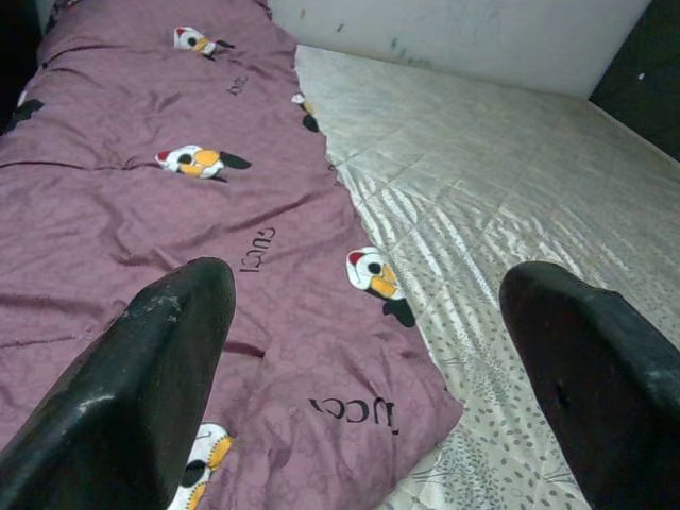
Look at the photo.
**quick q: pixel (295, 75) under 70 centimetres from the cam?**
no

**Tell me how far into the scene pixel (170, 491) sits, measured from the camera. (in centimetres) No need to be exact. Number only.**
7

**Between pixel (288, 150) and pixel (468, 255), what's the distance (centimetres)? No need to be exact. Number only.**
35

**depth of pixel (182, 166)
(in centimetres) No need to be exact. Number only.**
64

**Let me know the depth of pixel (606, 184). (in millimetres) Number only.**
1088

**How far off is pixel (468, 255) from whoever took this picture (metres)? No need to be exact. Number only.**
0.69

